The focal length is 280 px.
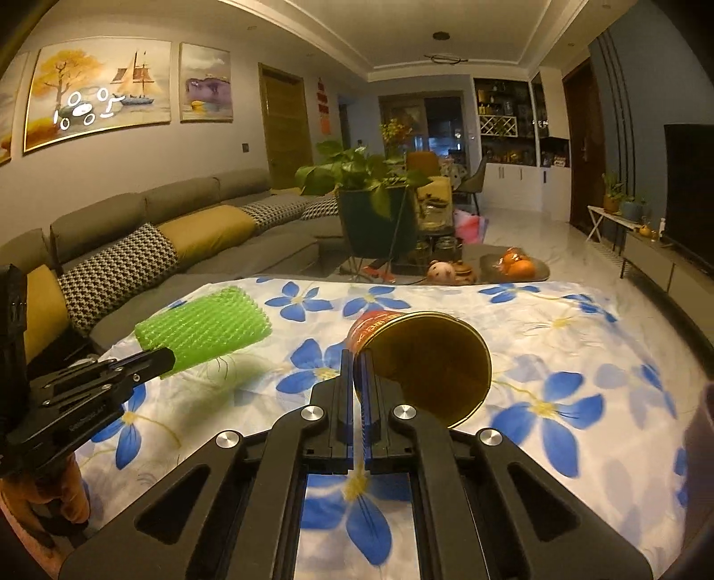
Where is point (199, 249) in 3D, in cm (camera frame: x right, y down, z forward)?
(-88.6, -24.6, 136.4)

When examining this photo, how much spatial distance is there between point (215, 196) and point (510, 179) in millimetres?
4386

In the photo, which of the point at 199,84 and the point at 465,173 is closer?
the point at 199,84

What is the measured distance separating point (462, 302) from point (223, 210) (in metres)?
1.747

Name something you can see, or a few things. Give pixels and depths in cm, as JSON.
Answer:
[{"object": "red paper cup", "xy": [424, 366], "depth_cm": 14.2}]

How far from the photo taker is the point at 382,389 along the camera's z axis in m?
0.096

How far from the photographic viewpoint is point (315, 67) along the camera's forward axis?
2962 mm

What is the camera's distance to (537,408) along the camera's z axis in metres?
0.166

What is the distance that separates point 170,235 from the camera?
48.94 inches

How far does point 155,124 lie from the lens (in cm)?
129.5

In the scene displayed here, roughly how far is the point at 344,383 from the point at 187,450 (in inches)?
7.81

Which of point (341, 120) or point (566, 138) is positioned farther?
point (341, 120)

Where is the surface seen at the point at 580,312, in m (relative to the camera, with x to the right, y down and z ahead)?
(0.274, 0.024, 0.254)

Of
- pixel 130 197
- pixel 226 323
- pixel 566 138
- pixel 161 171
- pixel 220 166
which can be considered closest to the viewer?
pixel 226 323

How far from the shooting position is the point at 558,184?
3.170 meters

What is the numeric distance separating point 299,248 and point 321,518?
1.436 metres

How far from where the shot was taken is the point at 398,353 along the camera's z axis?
14.0 centimetres

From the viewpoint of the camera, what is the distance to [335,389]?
0.096 metres
